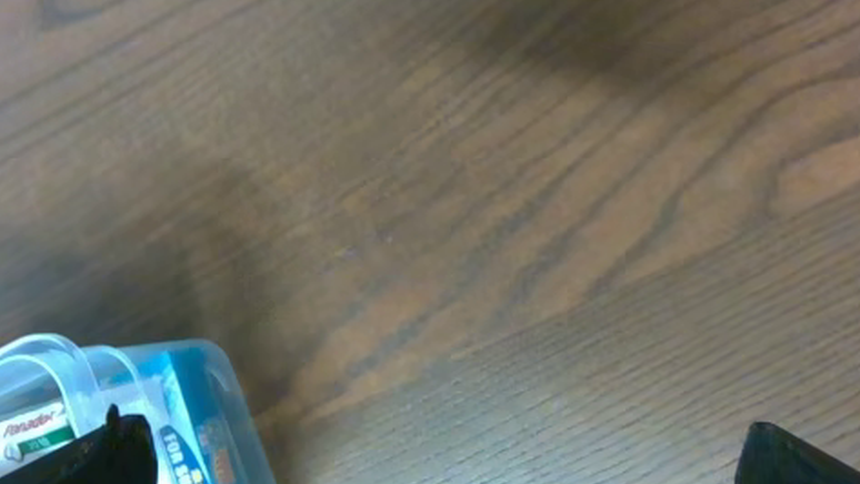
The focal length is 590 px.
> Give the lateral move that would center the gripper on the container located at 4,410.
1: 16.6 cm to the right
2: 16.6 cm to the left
2: 16.6 cm to the left
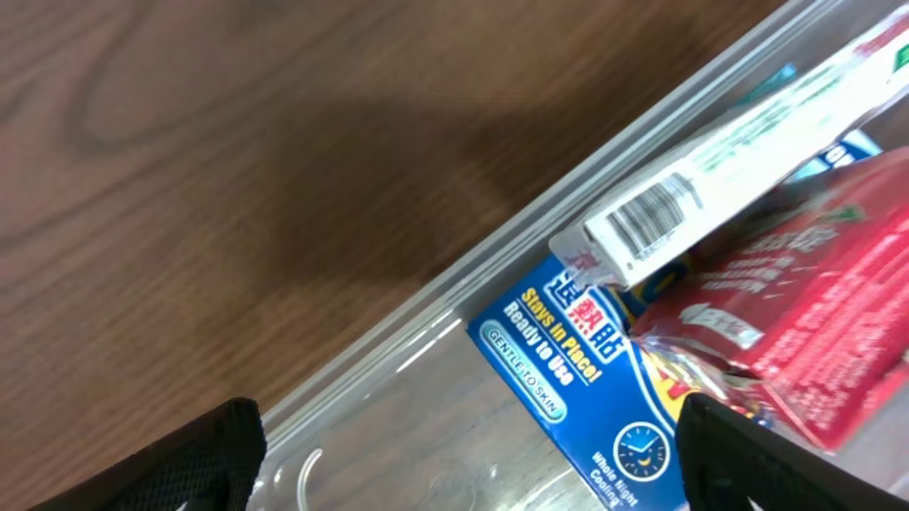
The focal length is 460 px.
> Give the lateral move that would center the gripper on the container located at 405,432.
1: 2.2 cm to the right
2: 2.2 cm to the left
2: 2.2 cm to the left
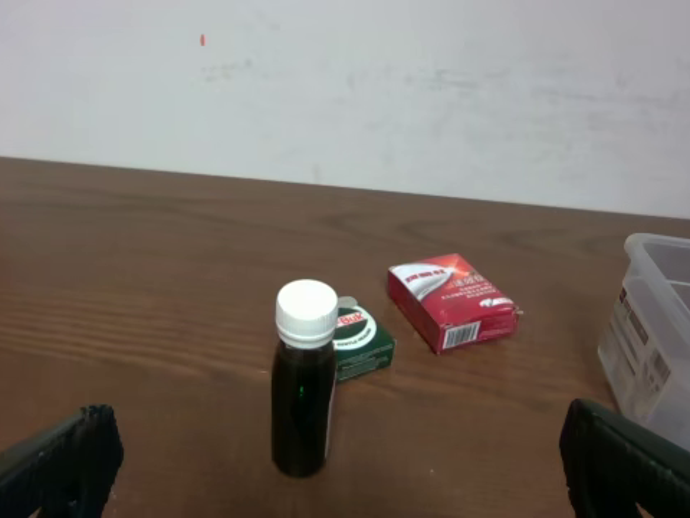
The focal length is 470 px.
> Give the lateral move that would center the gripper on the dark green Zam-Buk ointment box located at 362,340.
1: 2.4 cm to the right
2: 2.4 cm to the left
1: 2.4 cm to the right
